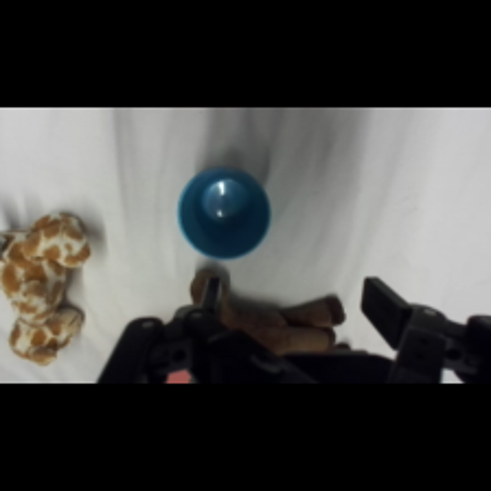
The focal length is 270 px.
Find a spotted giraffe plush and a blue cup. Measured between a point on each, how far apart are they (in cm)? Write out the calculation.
Spotted giraffe plush: at (42, 288), depth ≈ 25.0 cm
Blue cup: at (224, 213), depth ≈ 29.2 cm
Gap in the image plane ≈ 18.5 cm
Depth gap = 29.2 - 25.0 = 4.2 cm
Distance = sqrt(gap in the image plane^2 + depth gap^2) = sqrt(18.5^2 + 4.2^2) = 19.0 cm
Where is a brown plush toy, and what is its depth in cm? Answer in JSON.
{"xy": [275, 316], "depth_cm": 31.1}
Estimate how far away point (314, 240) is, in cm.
31.7
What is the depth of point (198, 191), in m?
0.270
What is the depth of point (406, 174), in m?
0.298
